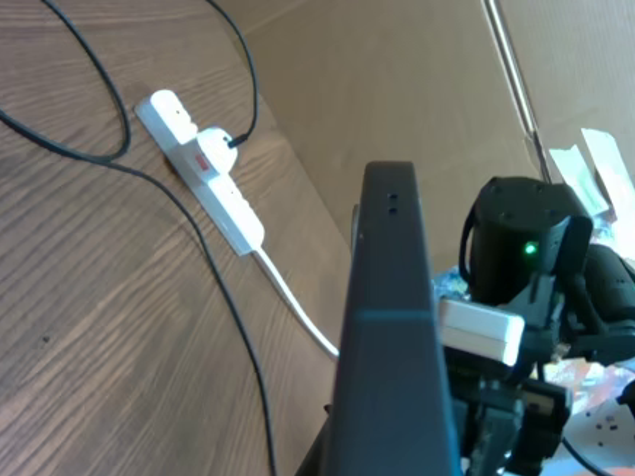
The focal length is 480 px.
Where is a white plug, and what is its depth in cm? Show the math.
Pixel: (201, 155)
Endpoints: (159, 91), (263, 237)
Apparent size = √((263 − 159)² + (237 − 91)²) = 179 px
Physical size ≈ 20.0 cm
Depth = focal length × physical size / apparent size = 480 × 20.0 / 179 = 53.6 cm
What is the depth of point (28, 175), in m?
0.348
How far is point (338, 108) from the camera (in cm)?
88.5
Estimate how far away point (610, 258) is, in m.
0.353
